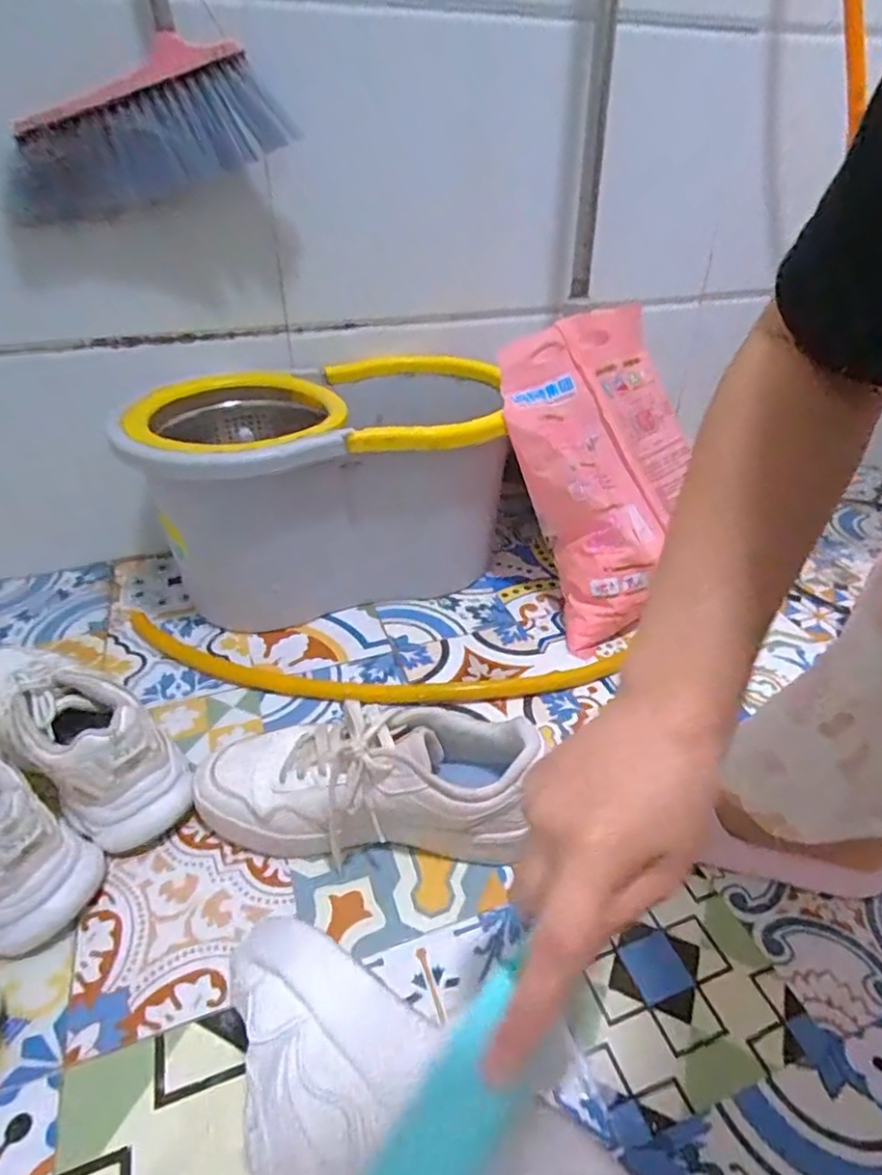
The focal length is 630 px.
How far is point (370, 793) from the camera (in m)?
0.453
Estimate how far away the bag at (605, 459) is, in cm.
71.3
